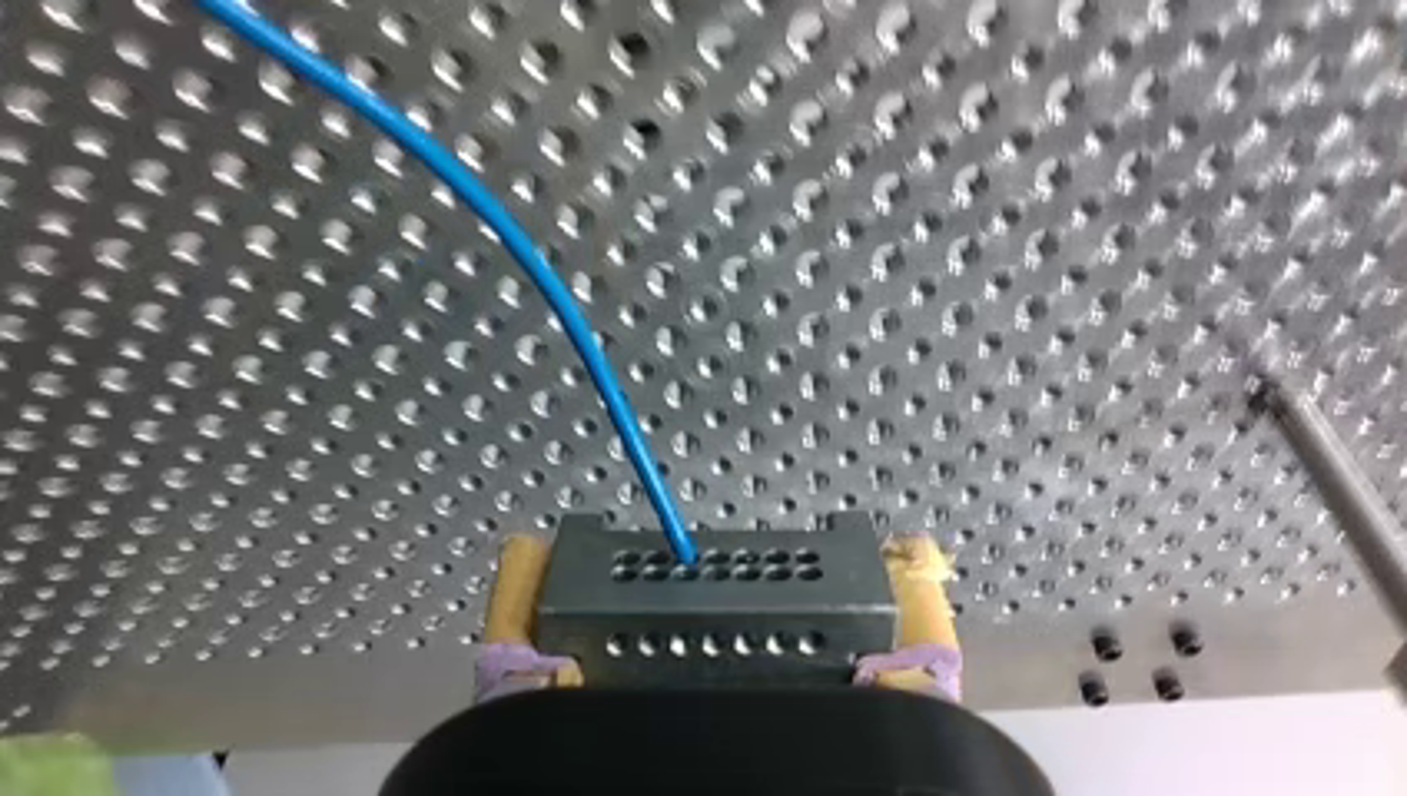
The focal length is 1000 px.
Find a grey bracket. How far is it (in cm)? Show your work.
Pixel: (768, 615)
Endpoints: (542, 600), (890, 600)
Span in pixels = 890 - 542 = 348 px
Actual span ≈ 3.8 cm
Depth = focal length × actual span / span in pixels = 1000 × 3.8 / 348 = 10.9 cm
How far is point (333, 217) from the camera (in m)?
0.25
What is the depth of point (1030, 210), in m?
0.25
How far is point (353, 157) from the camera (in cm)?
24.1
